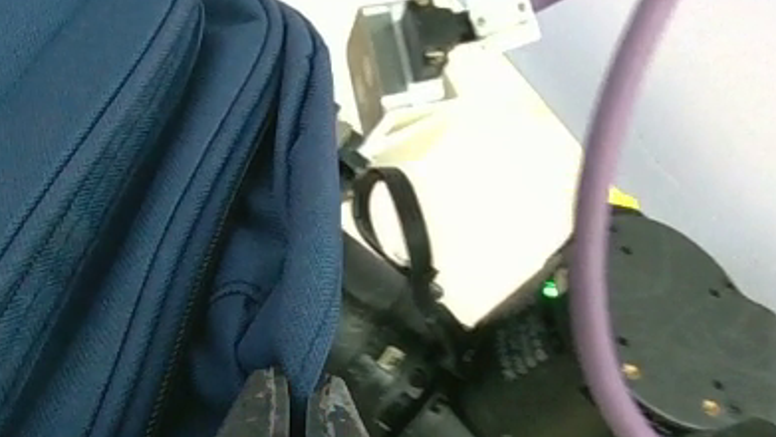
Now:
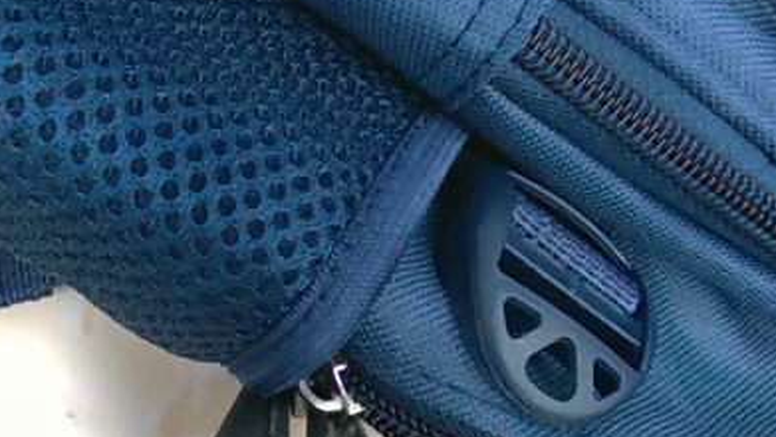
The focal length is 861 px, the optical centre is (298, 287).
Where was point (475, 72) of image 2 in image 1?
out of view
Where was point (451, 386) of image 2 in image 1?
out of view
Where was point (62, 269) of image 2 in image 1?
out of view
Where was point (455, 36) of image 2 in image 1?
out of view
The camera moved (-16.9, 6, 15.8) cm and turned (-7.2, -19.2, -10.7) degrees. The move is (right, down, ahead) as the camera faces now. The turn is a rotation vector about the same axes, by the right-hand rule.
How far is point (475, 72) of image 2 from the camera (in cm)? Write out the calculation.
In image 1: out of view, so can't triangulate
Estimated depth ≈ 11.8 cm
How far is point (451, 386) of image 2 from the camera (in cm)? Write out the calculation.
In image 1: out of view, so can't triangulate
Estimated depth ≈ 13.1 cm
